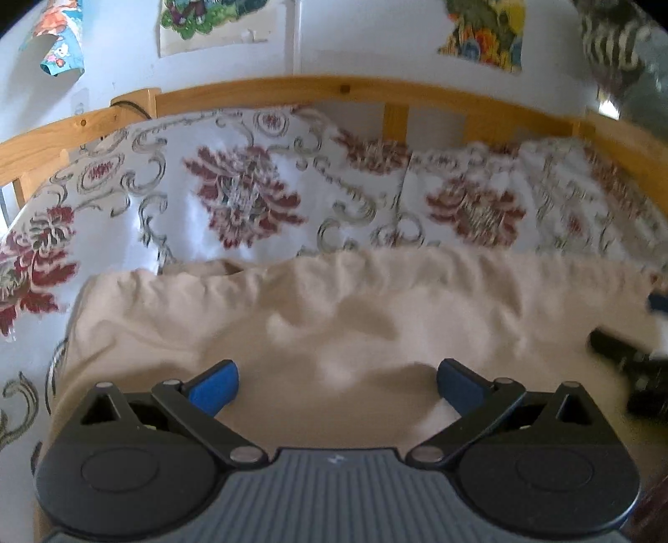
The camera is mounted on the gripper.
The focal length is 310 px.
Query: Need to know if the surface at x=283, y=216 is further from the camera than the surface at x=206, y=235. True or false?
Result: True
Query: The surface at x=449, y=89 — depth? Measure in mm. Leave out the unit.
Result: 514
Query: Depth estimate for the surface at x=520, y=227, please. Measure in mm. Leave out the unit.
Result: 393
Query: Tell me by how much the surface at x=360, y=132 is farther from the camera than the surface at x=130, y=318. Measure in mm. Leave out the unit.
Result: 388
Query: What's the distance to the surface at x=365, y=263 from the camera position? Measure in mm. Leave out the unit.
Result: 208
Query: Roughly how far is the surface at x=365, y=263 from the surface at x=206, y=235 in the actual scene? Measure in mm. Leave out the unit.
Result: 183
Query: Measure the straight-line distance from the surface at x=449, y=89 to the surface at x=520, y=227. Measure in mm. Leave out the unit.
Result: 347
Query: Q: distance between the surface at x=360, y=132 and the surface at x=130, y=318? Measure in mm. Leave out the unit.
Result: 551
